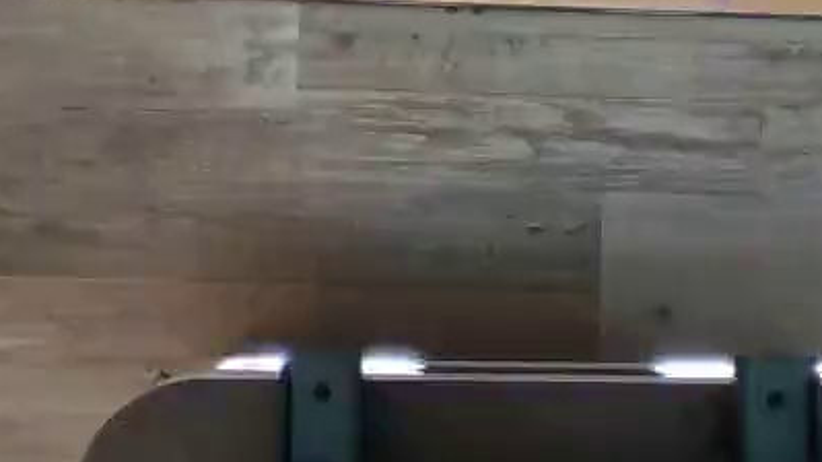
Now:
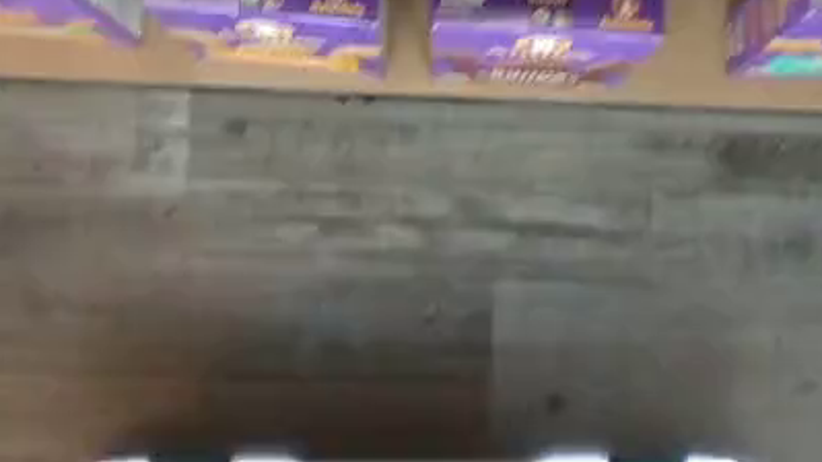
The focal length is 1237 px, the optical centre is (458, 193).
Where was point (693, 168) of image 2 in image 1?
[809, 78]
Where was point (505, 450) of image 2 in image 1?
[618, 355]
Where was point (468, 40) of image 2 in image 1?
out of view
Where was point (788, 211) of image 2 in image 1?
out of view
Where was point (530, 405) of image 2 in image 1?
[638, 315]
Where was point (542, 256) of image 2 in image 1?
[652, 168]
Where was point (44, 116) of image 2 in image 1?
[159, 28]
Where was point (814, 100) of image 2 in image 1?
out of view
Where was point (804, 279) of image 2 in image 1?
out of view
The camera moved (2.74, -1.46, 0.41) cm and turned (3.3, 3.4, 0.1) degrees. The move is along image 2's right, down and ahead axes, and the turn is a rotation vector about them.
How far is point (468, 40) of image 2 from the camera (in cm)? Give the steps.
Match in image 1: out of view, so can't triangulate
Depth ≈ 76.5 cm
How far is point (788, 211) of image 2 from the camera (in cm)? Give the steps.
Match in image 1: out of view, so can't triangulate
Depth ≈ 100.9 cm
